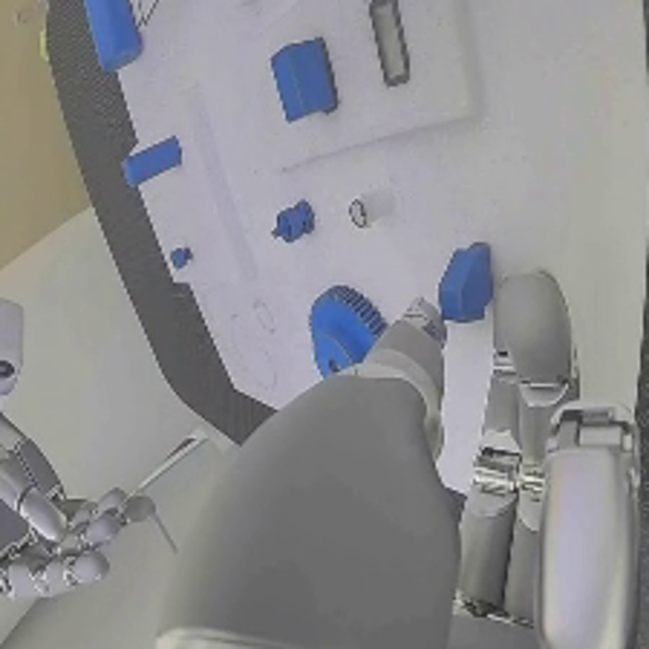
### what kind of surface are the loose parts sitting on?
A flat white board

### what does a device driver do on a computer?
It lets the operating system communicate with a piece of hardware.

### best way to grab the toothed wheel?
Grip it gently by opposite edges

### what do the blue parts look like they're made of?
They look like they're made of plastic.

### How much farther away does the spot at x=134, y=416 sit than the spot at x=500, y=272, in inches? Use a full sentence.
The range offset of the spot at x=134, y=416 beyond the spot at x=500, y=272 is 46.8 inches.

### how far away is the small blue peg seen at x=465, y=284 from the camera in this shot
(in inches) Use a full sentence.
From the lens, the small blue peg seen at x=465, y=284 is about 4.9 inches away.

